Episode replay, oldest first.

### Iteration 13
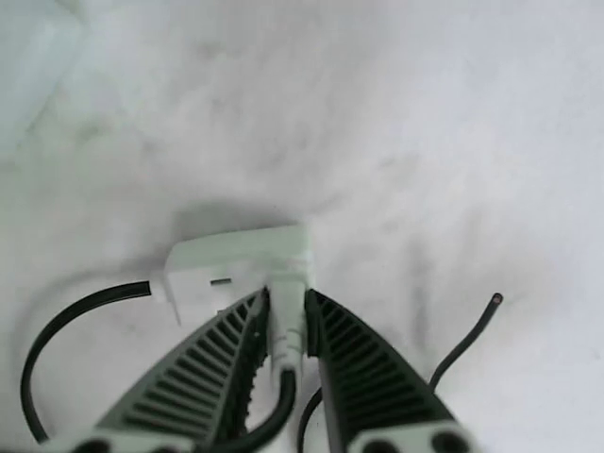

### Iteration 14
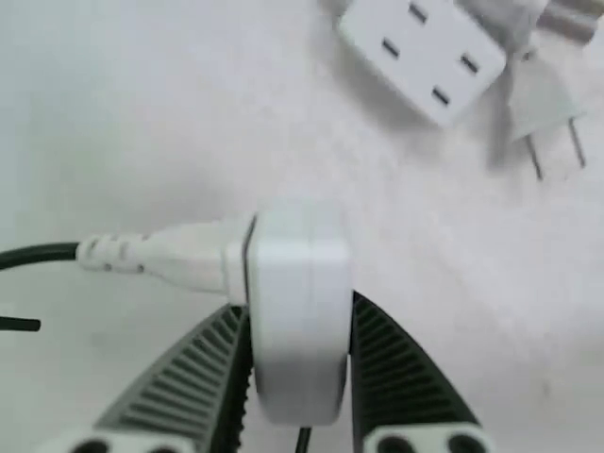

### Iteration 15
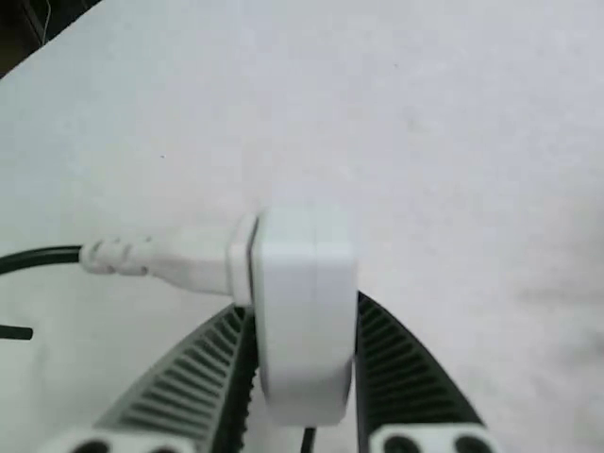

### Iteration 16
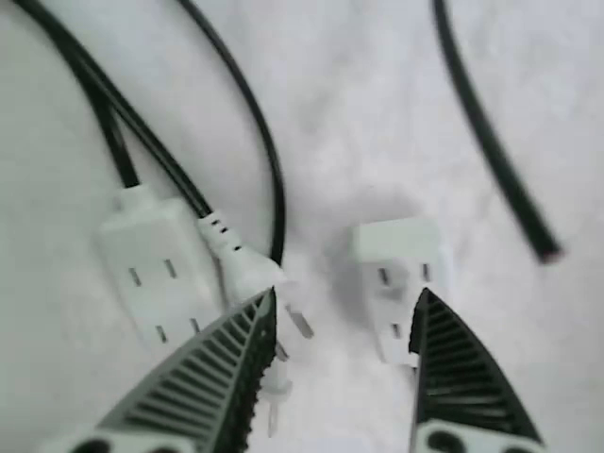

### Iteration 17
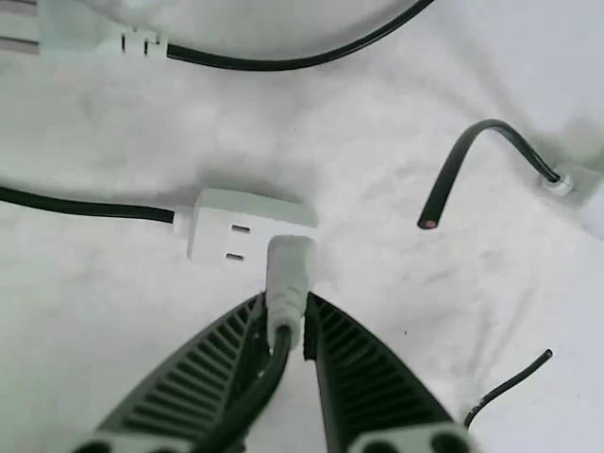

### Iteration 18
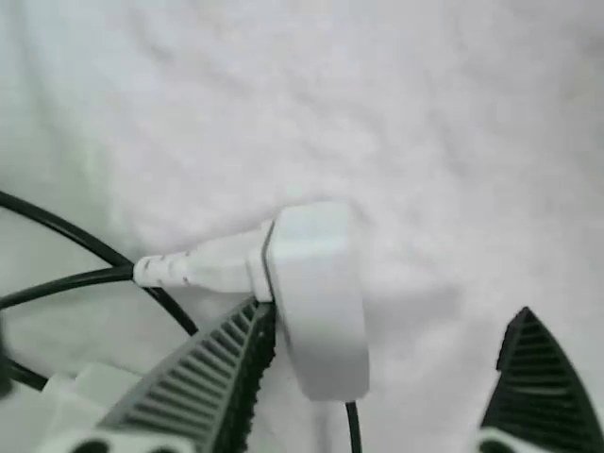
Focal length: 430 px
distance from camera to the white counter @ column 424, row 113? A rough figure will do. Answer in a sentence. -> The camera sees the white counter @ column 424, row 113 at a depth of 116 mm.
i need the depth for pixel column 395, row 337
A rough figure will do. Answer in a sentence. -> As far as I can tell, pixel column 395, row 337 is 143 mm from the camera.
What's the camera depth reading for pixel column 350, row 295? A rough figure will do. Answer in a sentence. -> The camera depth at pixel column 350, row 295 is 109 mm.
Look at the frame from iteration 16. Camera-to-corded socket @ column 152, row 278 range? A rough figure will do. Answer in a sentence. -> The camera depth at the corded socket @ column 152, row 278 is 143 mm.
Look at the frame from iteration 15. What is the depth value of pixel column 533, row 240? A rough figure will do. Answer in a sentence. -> Pixel column 533, row 240 appears at a camera distance of 157 mm.
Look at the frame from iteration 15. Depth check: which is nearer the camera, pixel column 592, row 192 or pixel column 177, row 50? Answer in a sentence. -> In the comparison between pixel column 592, row 192 and pixel column 177, row 50, the closer to the camera is pixel column 592, row 192.
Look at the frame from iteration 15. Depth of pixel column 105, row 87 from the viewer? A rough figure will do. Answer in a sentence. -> Measured from the camera, pixel column 105, row 87 is 215 mm away.
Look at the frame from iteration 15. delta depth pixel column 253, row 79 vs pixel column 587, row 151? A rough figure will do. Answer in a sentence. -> The difference in camera distance, pixel column 253, row 79 minus pixel column 587, row 151, is 39 mm.
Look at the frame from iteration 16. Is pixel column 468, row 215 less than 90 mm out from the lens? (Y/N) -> N
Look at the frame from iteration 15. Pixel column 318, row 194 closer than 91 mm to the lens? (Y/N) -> N
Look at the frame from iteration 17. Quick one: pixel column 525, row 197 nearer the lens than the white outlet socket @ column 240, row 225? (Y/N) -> N
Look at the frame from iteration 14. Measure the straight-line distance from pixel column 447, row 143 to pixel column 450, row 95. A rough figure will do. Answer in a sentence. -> The segment joining pixel column 447, row 143 and pixel column 450, row 95 has a length of 26 mm.
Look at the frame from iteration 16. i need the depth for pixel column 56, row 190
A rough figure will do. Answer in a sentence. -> As far as I can tell, pixel column 56, row 190 is 150 mm from the camera.
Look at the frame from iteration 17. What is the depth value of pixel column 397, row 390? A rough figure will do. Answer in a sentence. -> From the lens, pixel column 397, row 390 is about 89 mm away.
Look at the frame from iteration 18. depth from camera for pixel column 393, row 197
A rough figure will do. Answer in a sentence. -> Seen from the camera, pixel column 393, row 197 lies at a depth of 126 mm.
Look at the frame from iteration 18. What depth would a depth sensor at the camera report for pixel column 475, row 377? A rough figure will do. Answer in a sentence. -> The z-distance from the camera to pixel column 475, row 377 is 148 mm.
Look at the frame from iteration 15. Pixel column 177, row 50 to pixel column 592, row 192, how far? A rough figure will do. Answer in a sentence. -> Measured in 3D, the distance from pixel column 177, row 50 to pixel column 592, row 192 is 187 mm.
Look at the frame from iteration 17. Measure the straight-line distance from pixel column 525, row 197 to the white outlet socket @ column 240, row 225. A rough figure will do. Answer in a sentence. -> From pixel column 525, row 197 to the white outlet socket @ column 240, row 225 it is 151 mm.
